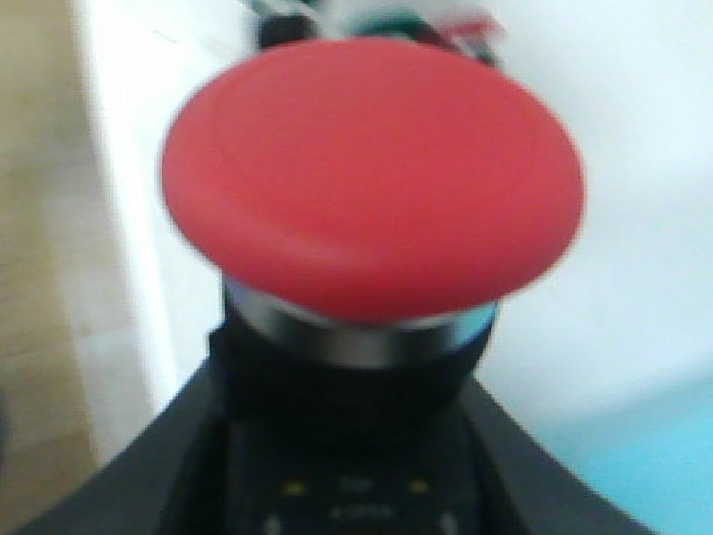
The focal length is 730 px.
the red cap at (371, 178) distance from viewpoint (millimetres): 72
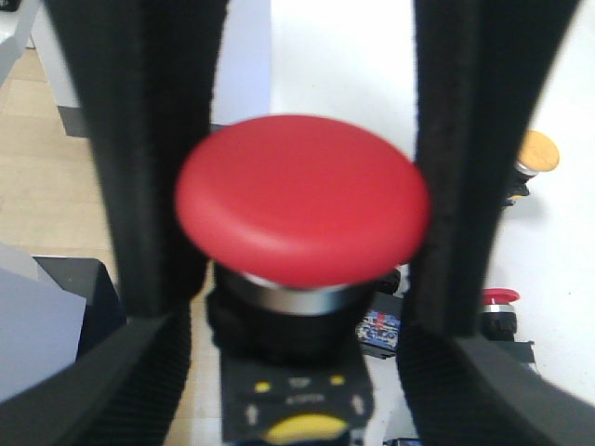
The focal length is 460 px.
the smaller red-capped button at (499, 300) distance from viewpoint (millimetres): 336
